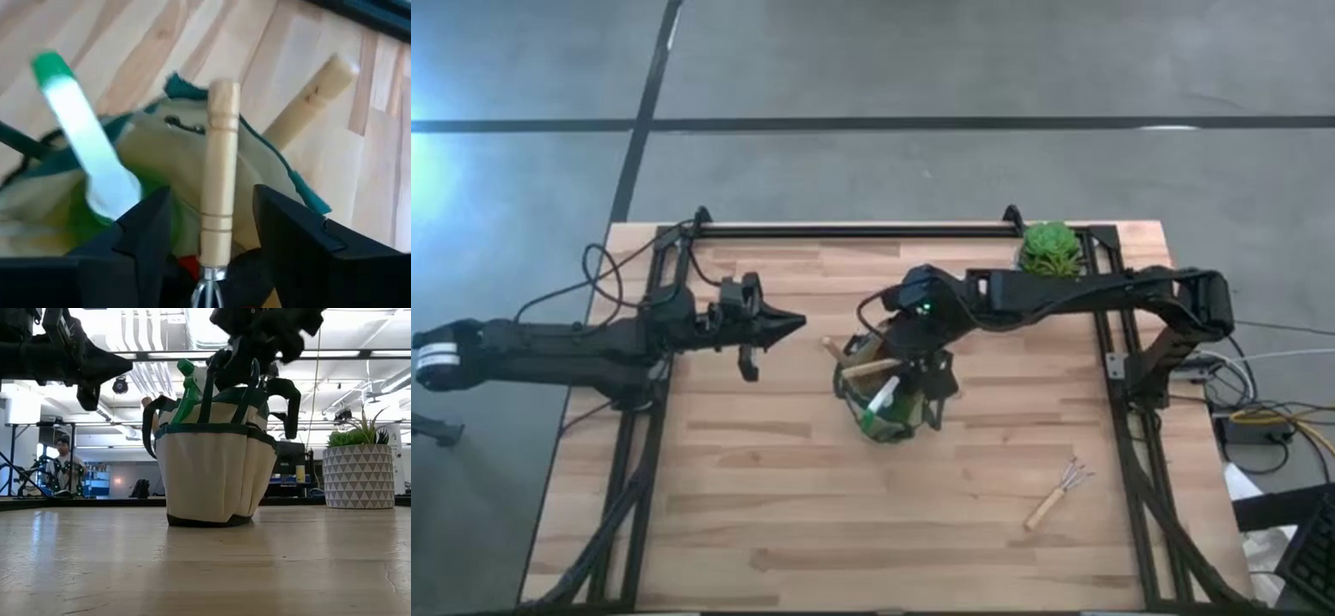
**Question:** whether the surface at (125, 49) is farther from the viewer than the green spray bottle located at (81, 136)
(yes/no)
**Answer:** Yes

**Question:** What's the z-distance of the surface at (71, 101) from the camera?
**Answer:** From where the picture was taken, the surface at (71, 101) is about 4.3 inches away.

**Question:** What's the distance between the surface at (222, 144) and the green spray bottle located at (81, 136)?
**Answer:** As the crow flies, the surface at (222, 144) to the green spray bottle located at (81, 136) is 2.6 inches.

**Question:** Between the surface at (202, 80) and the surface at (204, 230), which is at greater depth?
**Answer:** Checking the surface at (202, 80) against the surface at (204, 230), the farther from the camera turns out to be the surface at (202, 80).

